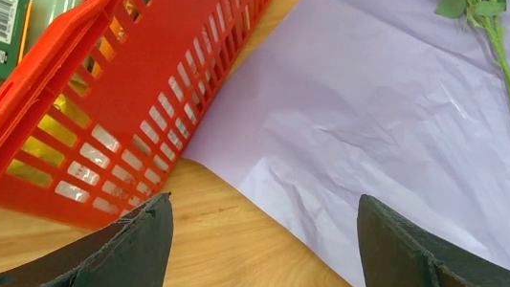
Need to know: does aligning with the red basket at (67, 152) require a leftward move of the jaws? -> Yes
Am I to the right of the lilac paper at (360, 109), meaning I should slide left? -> No
